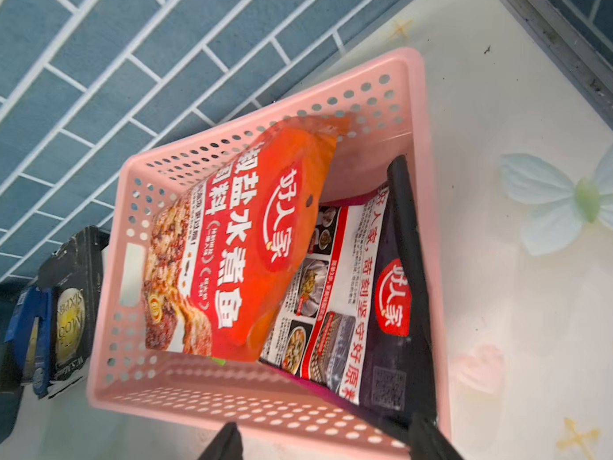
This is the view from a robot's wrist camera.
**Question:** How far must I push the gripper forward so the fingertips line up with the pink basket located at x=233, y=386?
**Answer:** 16.4 centimetres.

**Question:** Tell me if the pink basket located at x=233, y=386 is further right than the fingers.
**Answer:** No.

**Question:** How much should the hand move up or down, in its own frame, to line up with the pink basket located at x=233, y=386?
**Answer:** Down: 16.2 centimetres.

